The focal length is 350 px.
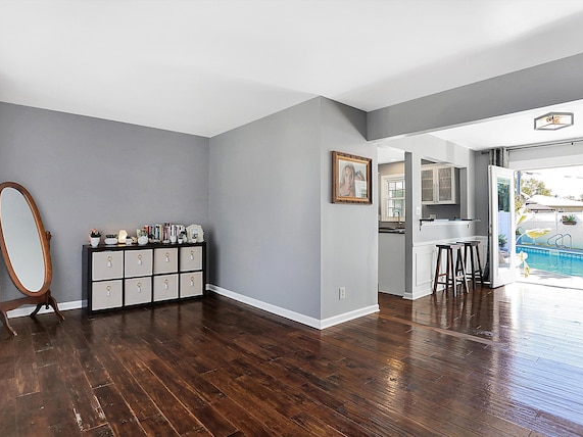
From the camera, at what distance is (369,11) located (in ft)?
7.37

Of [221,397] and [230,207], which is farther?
[230,207]

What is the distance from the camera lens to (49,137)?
14.4ft

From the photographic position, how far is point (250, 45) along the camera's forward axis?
106 inches

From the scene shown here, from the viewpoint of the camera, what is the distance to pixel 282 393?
2365mm

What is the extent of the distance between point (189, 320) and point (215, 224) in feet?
6.15

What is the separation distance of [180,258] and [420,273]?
361 cm

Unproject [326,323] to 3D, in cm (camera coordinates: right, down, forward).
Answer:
(38, 115, 381)

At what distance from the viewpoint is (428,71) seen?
314 centimetres

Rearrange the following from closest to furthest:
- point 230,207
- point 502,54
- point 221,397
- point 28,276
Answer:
point 221,397, point 502,54, point 28,276, point 230,207

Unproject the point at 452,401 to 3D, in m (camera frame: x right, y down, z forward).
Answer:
(1.05, 1.19, 2.25)

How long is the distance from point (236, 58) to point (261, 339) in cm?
260

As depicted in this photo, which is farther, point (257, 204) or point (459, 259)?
point (459, 259)

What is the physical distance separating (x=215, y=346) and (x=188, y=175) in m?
3.14

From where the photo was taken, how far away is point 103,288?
4397 millimetres

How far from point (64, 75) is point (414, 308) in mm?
4748

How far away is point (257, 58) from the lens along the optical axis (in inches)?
115

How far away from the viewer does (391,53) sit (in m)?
2.82

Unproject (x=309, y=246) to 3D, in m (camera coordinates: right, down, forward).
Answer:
(0.21, 0.32, 3.91)

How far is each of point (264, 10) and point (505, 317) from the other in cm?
426

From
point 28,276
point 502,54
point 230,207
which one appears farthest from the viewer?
point 230,207

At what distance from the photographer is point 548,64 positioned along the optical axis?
2.90m
